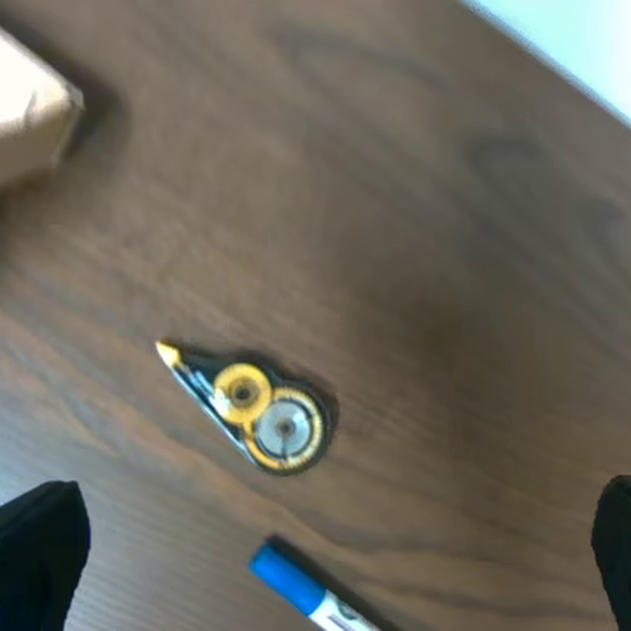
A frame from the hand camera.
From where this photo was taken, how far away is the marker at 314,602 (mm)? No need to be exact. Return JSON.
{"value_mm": 273}
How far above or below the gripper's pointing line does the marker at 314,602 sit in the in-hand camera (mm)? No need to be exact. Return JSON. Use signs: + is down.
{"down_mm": 169}
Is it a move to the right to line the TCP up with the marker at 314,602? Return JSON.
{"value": false}
